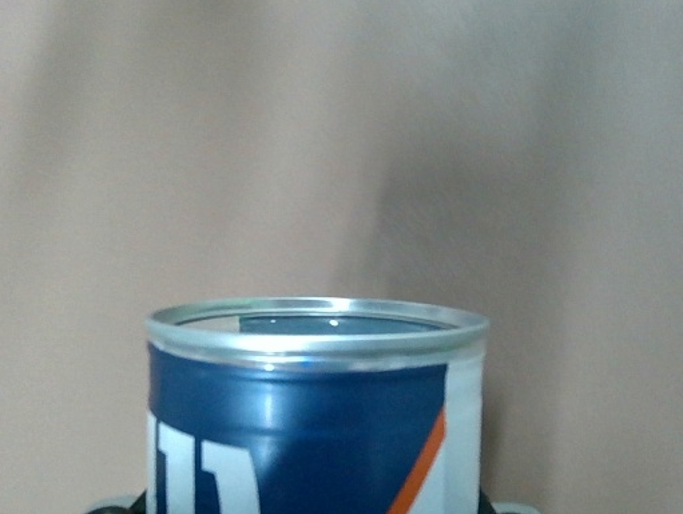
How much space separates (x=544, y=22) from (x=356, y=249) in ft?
0.455

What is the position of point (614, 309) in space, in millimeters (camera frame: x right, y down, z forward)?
(119, 23, 221)

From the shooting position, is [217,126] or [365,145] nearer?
[365,145]

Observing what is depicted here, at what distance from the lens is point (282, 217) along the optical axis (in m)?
0.262

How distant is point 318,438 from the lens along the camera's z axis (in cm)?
8.2

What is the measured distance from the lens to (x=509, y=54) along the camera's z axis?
24.8cm

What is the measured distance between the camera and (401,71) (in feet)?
0.850

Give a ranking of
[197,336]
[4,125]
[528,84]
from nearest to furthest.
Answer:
[197,336] < [528,84] < [4,125]

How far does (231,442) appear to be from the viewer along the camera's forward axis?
84 millimetres

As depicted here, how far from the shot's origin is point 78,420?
0.891 ft

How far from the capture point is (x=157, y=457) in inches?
3.78

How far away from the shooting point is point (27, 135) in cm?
30.4

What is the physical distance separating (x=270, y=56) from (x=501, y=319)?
17.7 cm

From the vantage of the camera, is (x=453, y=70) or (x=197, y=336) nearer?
(x=197, y=336)

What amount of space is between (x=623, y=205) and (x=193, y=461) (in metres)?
0.212

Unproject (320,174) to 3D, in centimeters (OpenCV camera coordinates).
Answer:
(-1.0, -4.1, 26.1)

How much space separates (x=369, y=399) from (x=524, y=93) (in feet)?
0.674

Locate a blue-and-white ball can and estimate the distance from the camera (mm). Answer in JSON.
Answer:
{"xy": [312, 443], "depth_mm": 82}
